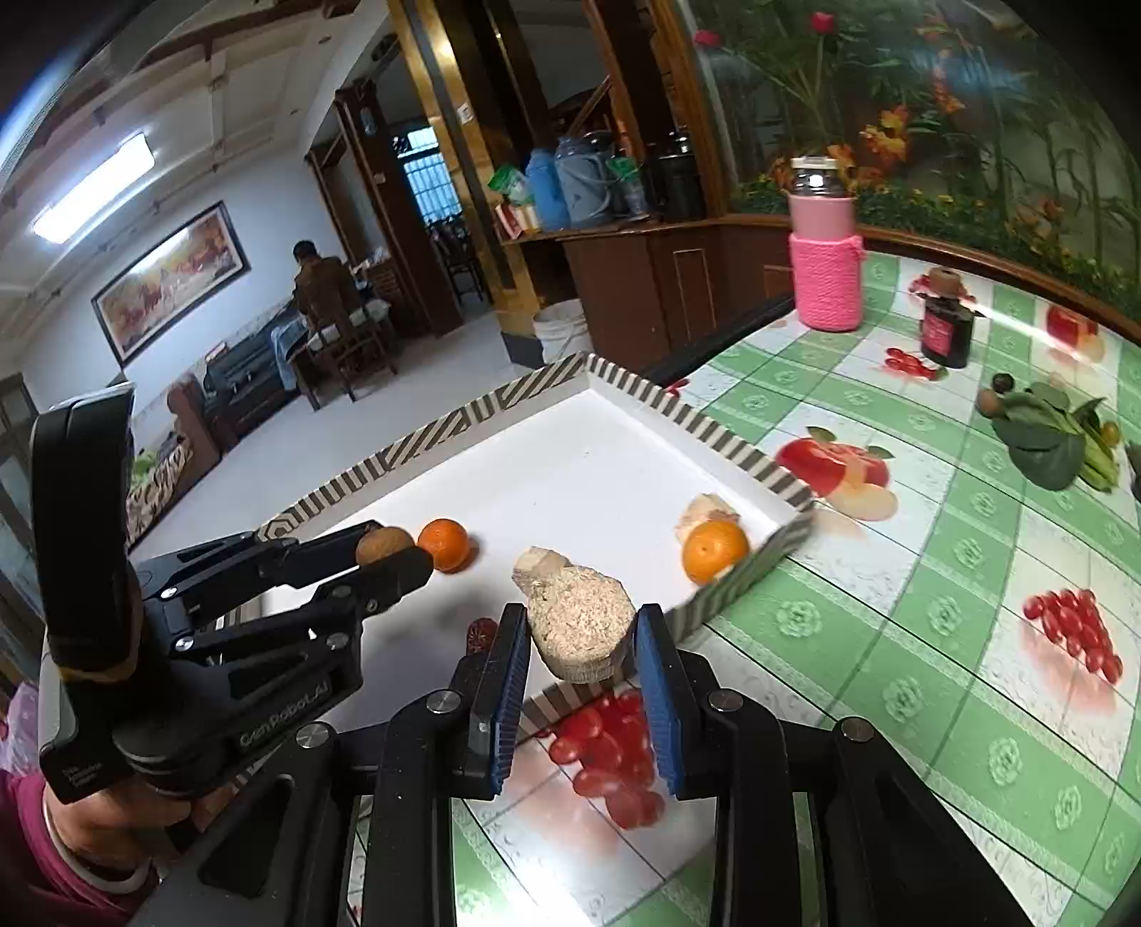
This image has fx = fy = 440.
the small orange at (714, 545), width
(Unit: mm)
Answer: 33 mm
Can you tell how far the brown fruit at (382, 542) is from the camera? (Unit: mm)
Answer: 174 mm
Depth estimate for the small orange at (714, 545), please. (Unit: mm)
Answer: 193 mm
